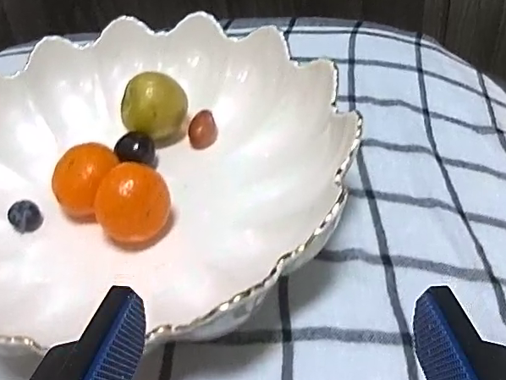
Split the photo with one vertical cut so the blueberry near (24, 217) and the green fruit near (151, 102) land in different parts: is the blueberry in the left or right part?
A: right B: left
B

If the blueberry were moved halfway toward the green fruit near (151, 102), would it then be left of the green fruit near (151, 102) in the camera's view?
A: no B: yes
B

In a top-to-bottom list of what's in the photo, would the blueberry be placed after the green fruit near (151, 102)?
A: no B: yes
B

